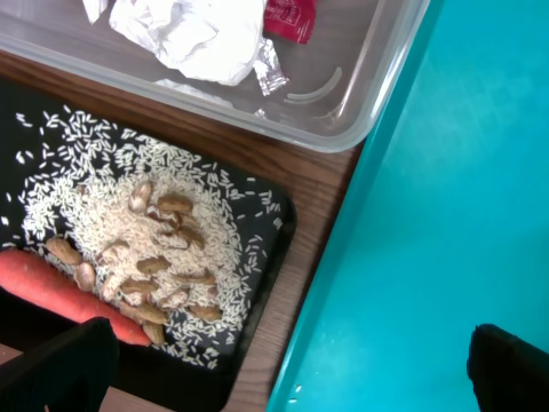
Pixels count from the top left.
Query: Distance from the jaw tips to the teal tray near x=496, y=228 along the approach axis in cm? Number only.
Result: 15.6
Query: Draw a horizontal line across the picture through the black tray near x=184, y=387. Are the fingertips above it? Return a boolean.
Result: True
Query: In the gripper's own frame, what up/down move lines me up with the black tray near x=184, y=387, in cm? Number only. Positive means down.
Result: 18.5
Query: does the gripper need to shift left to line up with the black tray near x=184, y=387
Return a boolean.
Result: True
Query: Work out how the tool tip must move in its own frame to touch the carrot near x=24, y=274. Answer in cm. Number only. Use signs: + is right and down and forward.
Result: (-20.4, 9.6, 15.6)
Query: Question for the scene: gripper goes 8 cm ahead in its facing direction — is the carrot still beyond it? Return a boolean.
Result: True
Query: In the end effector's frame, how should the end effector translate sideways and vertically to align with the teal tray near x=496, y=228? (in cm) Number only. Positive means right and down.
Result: (14.2, 5.5)
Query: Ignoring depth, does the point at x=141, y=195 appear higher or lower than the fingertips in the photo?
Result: Higher
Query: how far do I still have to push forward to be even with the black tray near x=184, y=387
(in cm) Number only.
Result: 13.0
